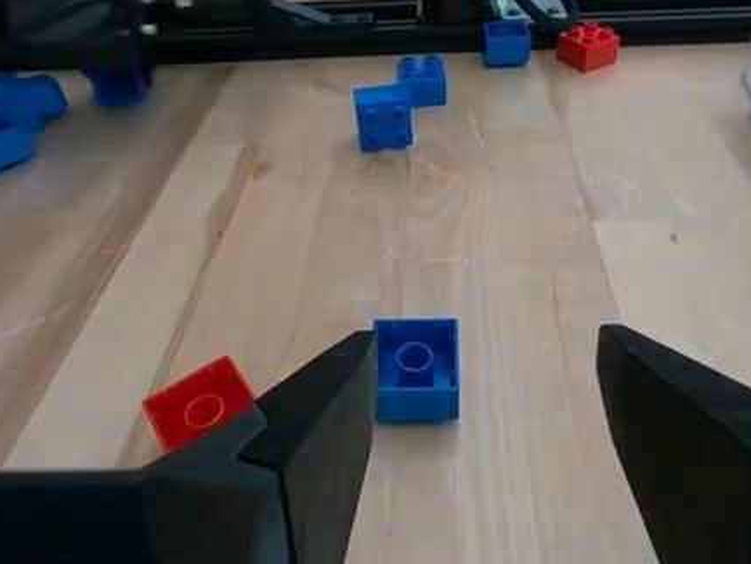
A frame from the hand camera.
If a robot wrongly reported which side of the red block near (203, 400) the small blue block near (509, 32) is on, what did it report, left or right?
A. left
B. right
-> A.
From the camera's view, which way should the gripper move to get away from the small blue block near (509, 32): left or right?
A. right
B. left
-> B.
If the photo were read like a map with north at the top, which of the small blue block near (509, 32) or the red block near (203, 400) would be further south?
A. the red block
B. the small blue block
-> A.
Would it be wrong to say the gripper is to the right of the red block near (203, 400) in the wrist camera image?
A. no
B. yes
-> A.
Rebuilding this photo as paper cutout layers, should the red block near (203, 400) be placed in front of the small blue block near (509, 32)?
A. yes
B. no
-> A.
